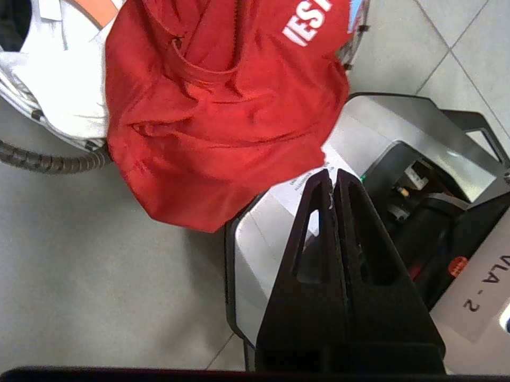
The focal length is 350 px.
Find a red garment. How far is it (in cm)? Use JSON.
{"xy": [227, 96], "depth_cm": 27.2}
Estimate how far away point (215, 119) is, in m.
0.272
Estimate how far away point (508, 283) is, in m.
0.262
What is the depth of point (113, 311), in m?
0.593
